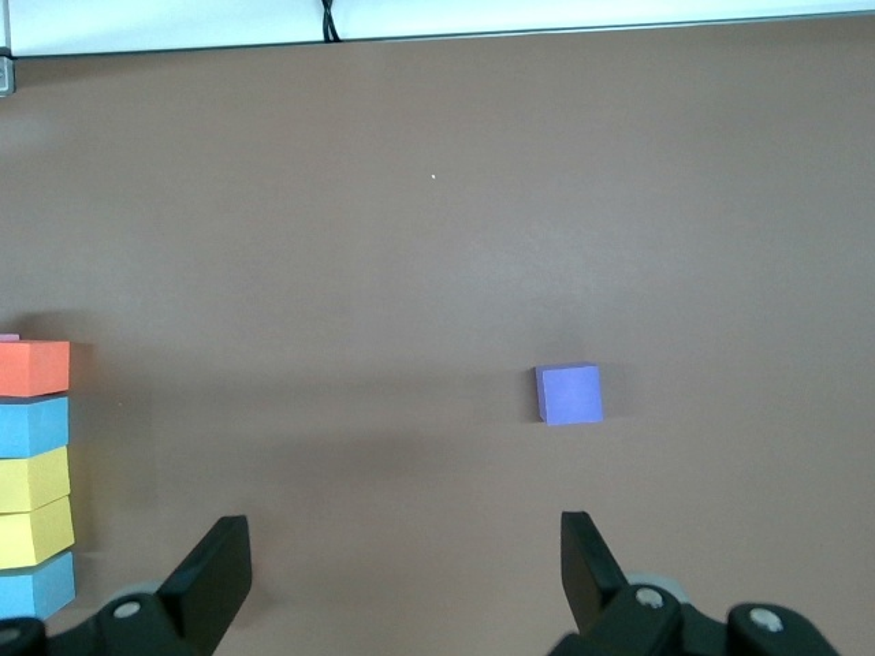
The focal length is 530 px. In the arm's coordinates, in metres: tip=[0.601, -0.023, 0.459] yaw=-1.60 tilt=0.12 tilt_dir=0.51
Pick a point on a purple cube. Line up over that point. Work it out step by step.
Purple cube: at (569, 388)
Where the gripper would land: (453, 376)
Error right in the picture ≈ 0.125 m
Error up in the picture ≈ -0.007 m
Picture right, in the arm's axes = (cos(yaw), sin(yaw)) = (cos(-1.60), sin(-1.60)) = (-0.029, -1.000)
Picture up, in the arm's axes = (-sin(yaw), cos(yaw)) = (1.000, -0.029)
Move = error right × picture right + error up × picture up = 0.125 × (-0.029, -1.000) + (-0.007) × (1.000, -0.029) = (-0.011, -0.125) m
Target = tip + move = (0.601, -0.023) + (-0.011, -0.125) = (0.590, -0.148) m
Length of the move = √((-0.011)² + (-0.125)²) = 0.125 m
Lined up already (within 0.02 m)? 0.125 ≥ 0.02, so no
